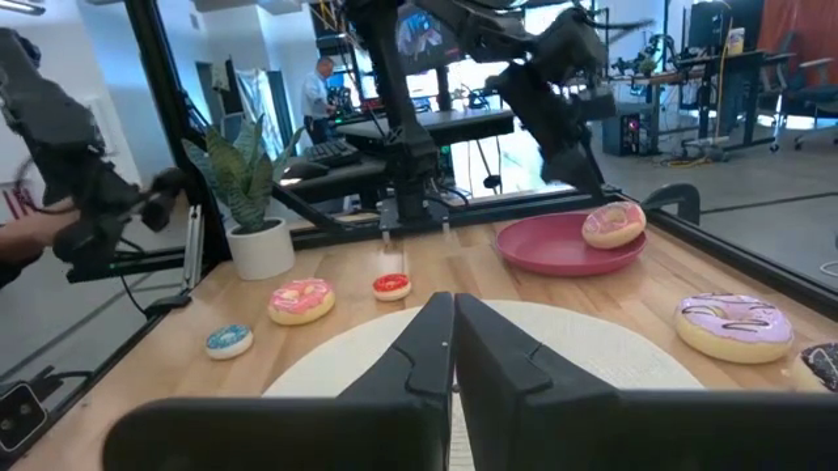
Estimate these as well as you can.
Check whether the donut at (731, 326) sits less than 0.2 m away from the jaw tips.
No
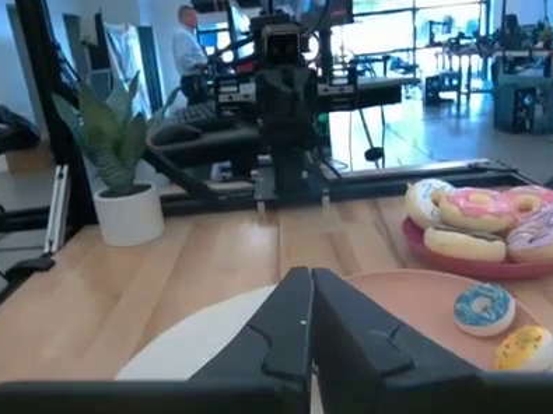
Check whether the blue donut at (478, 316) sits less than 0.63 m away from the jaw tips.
Yes
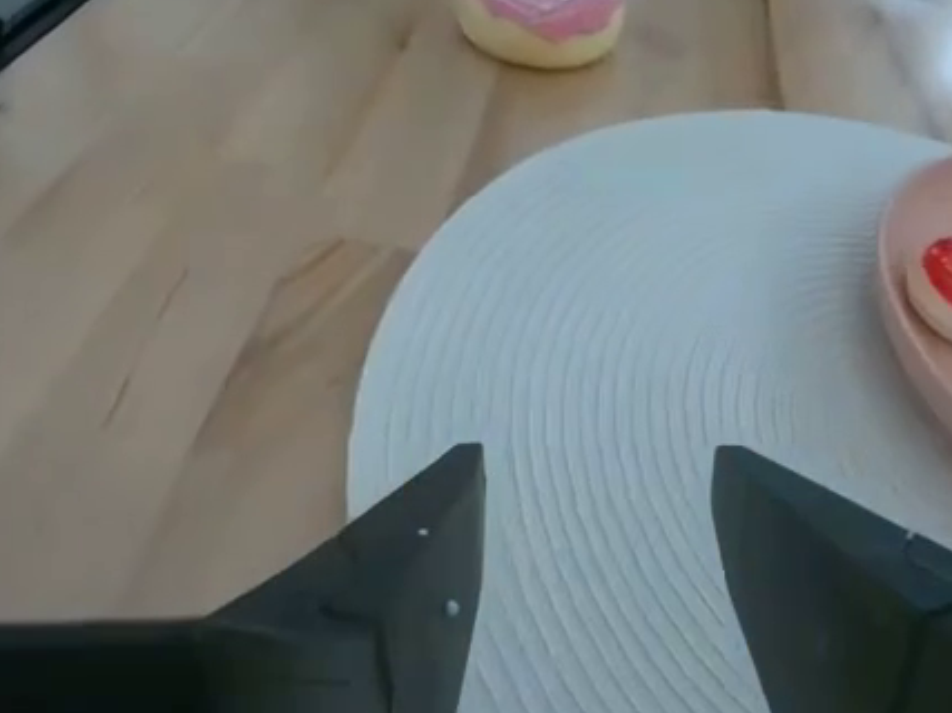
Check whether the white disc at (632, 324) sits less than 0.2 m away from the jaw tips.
Yes
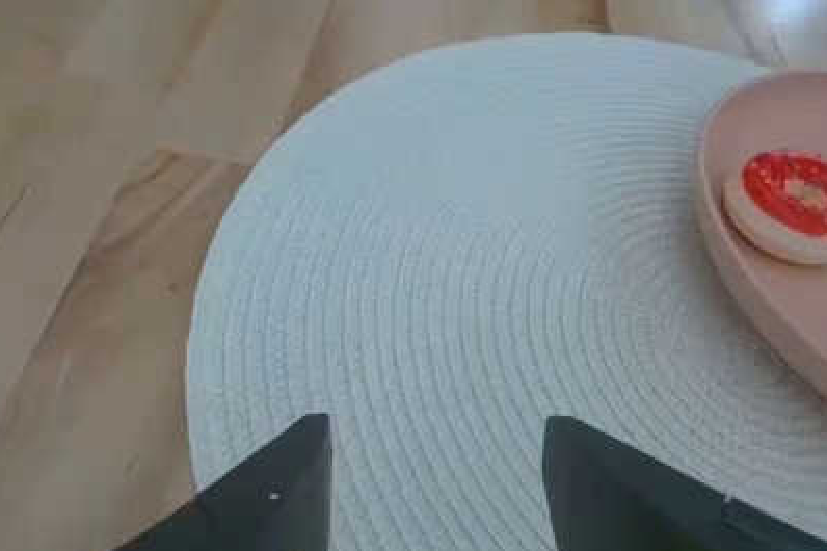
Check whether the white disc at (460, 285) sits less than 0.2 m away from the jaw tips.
Yes
